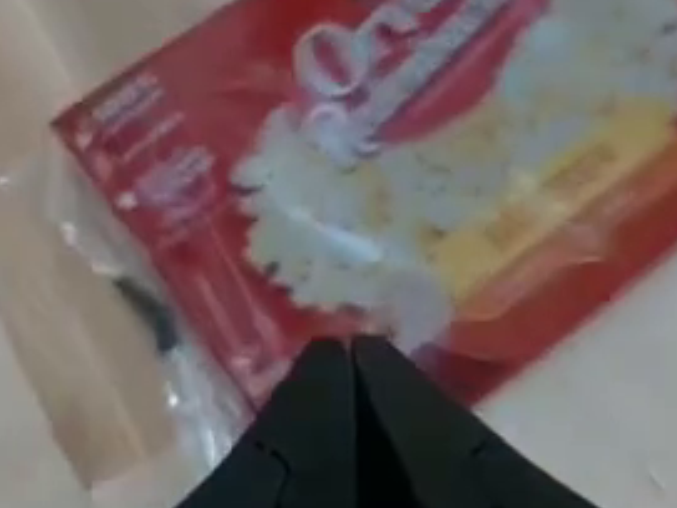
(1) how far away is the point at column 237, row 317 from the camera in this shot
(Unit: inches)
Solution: 7.3 inches
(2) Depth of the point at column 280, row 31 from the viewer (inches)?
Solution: 8.0 inches
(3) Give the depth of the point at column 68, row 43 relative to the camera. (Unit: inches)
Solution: 7.9 inches
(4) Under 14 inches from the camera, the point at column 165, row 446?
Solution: Yes
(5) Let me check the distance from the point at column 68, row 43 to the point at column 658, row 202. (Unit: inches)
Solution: 5.9 inches
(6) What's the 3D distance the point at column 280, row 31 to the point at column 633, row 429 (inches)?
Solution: 4.9 inches
